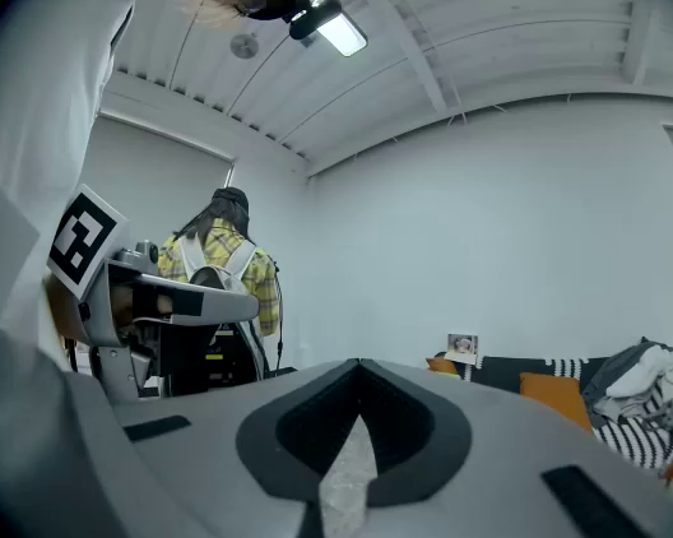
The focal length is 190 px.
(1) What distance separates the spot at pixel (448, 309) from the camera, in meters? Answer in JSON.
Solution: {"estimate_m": 1.274}
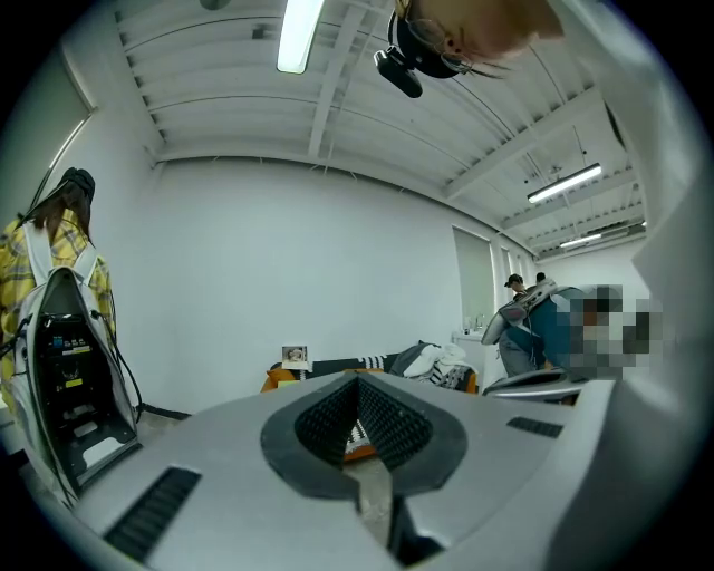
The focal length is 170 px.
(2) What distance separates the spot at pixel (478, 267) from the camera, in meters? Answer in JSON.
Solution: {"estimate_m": 2.408}
